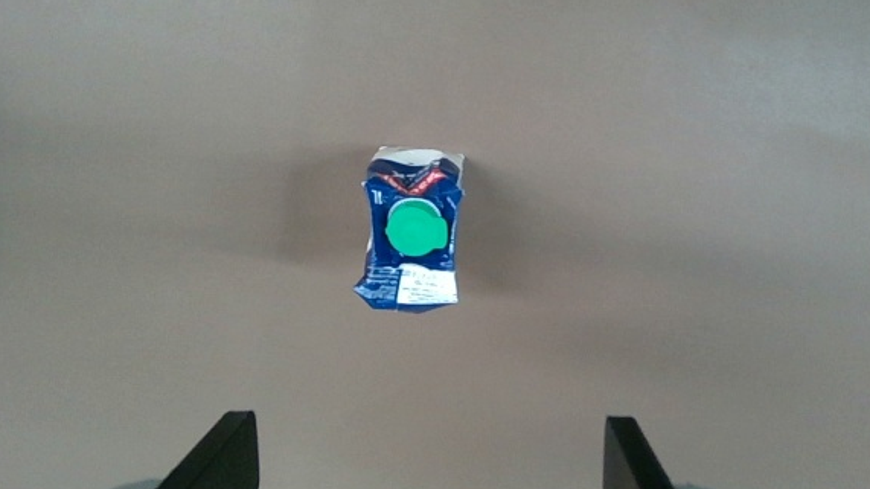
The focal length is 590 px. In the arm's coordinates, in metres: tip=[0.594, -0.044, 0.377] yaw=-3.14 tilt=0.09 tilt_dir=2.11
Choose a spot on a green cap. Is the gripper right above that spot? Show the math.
Green cap: at (416, 229)
Where the gripper would land: (440, 257)
Offset right in the picture ≈ -0.014 m
Offset up in the picture ≈ 0.018 m
Picture right, in the arm's axes = (cos(yaw), sin(yaw)) = (cos(-3.14), sin(-3.14)) = (-1.000, -0.002)
Picture up, in the arm's axes = (-sin(yaw), cos(yaw)) = (0.002, -1.000)
Move = offset right · picture right + offset up · picture up = -0.014 · (-1.000, -0.002) + 0.018 · (0.002, -1.000) = (0.014, -0.018) m
Target = tip + move = (0.594, -0.044) + (0.014, -0.018) = (0.608, -0.062) m
Length of the move = √(0.014² + (-0.018)²) = 0.023 m
Lined up (within 0.02 m)? 0.023 ≥ 0.02, so no
